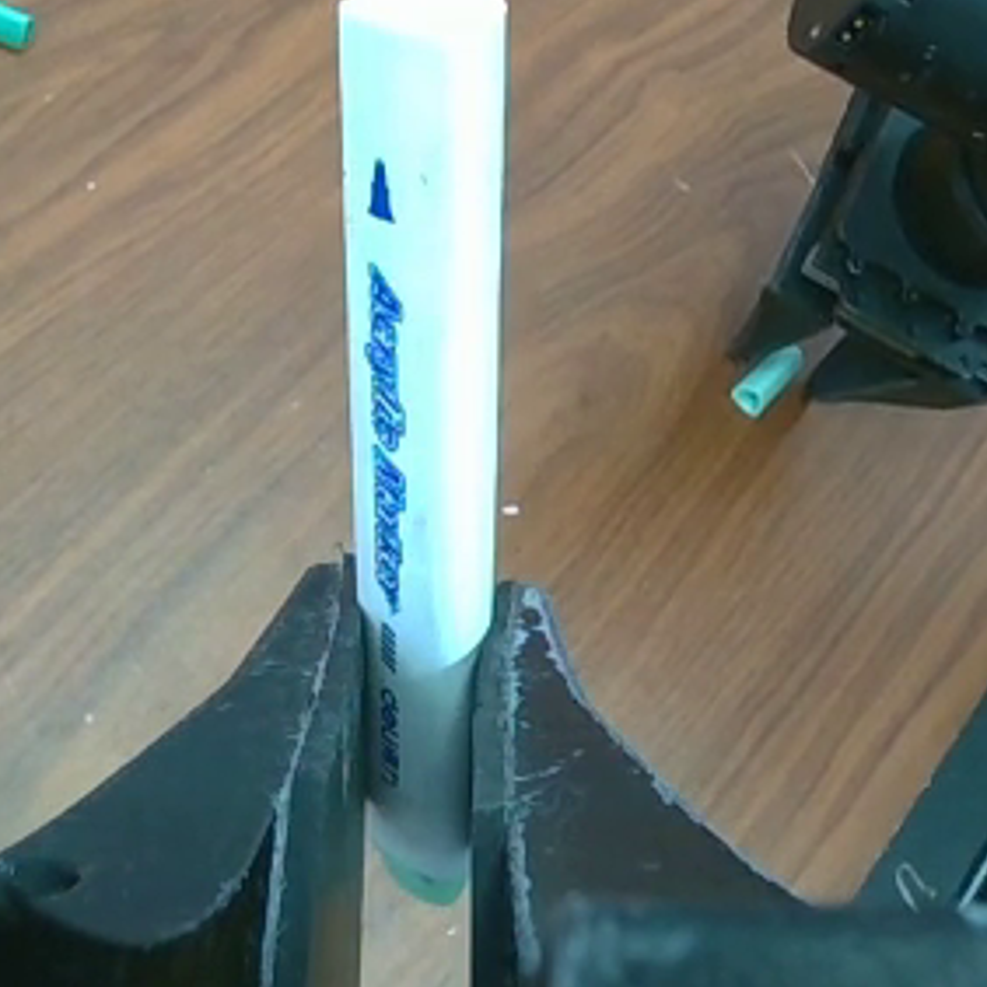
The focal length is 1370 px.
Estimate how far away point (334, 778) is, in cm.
10.0
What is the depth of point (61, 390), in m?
0.415
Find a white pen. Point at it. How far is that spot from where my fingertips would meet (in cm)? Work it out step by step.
Where the fingertips would meet: pixel (429, 608), depth ≈ 14.8 cm
White pen: pixel (425, 22), depth ≈ 9.6 cm
Ahead = object depth − fingertip depth = 9.6 − 14.8 = -5.2 cm
Right of the fingertips ≈ 0.3 cm
Down from the fingertips ≈ -5.0 cm
Straight-line distance = √(ahead² + right² + down²) = √((-5.2)² + 0.3² + (-5.0)²) = 7.2 cm
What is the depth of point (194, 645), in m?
0.393
